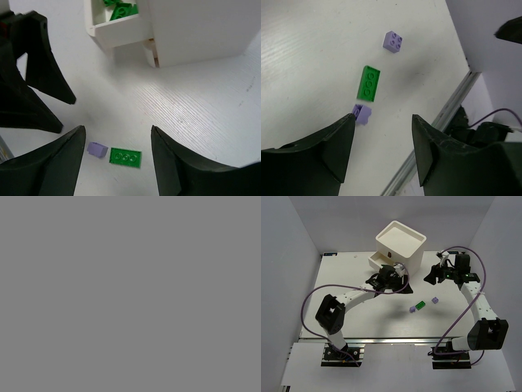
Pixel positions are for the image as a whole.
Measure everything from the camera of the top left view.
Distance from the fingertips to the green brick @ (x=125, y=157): 22.8 centimetres.
